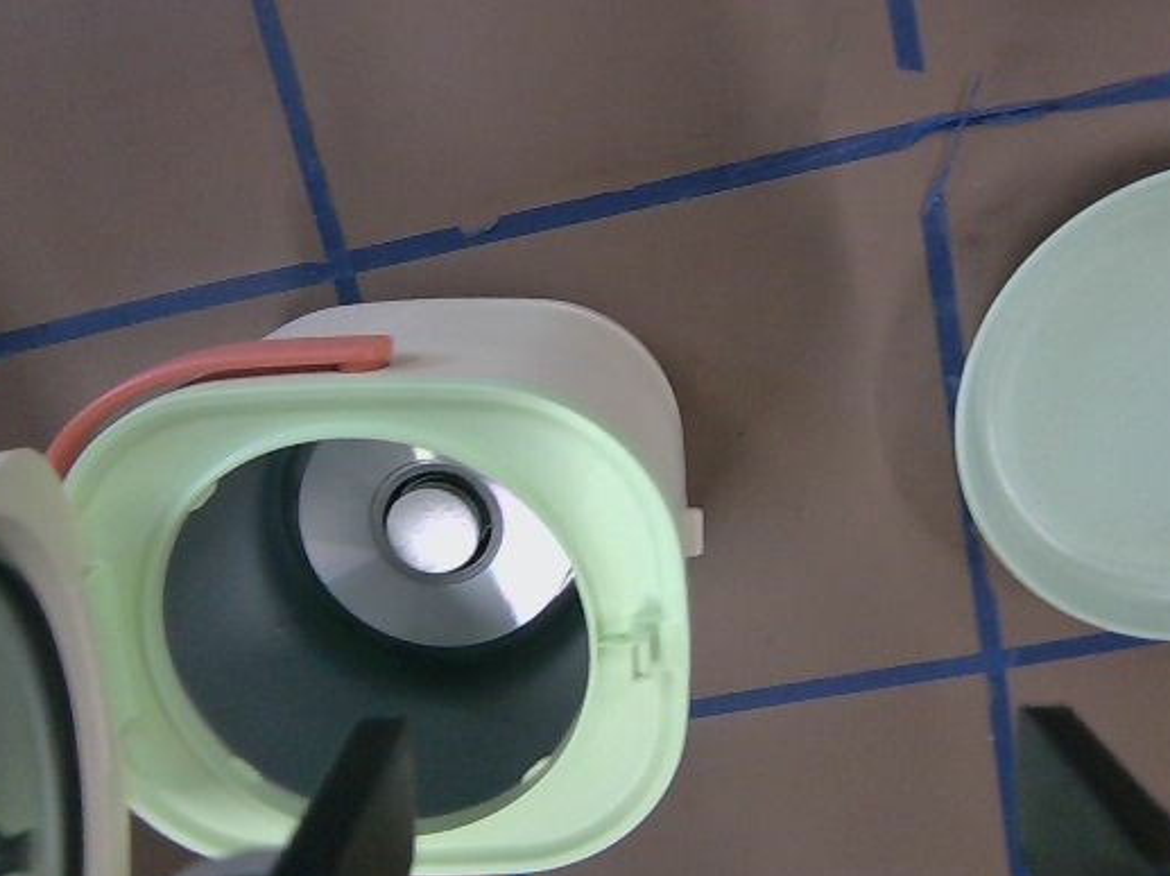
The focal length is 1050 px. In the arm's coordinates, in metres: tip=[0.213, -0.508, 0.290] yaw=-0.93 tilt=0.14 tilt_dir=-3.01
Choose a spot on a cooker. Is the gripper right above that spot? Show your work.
Cooker: pixel (379, 610)
Where the gripper would land: (705, 353)
Offset right in the image ~ -0.131 m
Offset up in the image ~ -0.095 m
Image right, in the arm's axes = (cos(yaw), sin(yaw)) = (cos(-0.93), sin(-0.93)) = (0.598, -0.802)
Image up, in the arm's axes = (-sin(yaw), cos(yaw)) = (0.802, 0.598)
Move = offset right * image right + offset up * image up = -0.131 * (0.598, -0.802) + (-0.095) * (0.802, 0.598) = (-0.155, 0.048) m
New position = tip + move = (0.213, -0.508) + (-0.155, 0.048) = (0.058, -0.460) m
Distance to move = sqrt((-0.155)**2 + 0.048**2) = 0.162 m
Lined up (within 0.02 m)? 0.162 >= 0.02, so no
